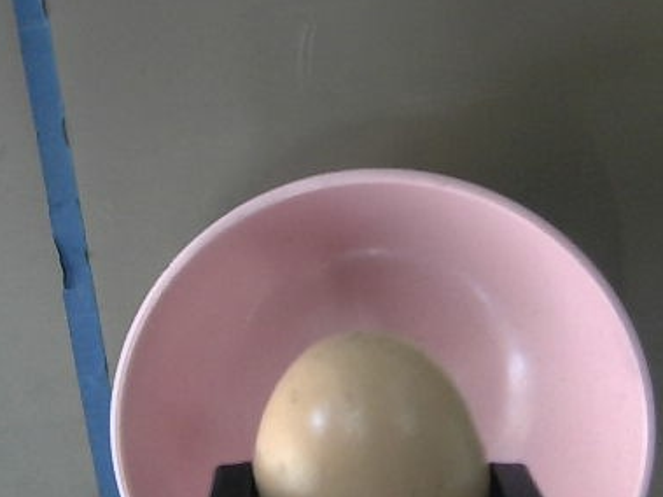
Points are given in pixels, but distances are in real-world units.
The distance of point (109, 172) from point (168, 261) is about 0.033 meters.
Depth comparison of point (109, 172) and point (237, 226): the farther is point (109, 172).
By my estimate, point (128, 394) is 0.204 meters from the camera.
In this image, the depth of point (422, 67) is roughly 0.239 meters.
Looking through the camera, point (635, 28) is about 0.236 meters away.
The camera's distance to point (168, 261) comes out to 0.251 meters.
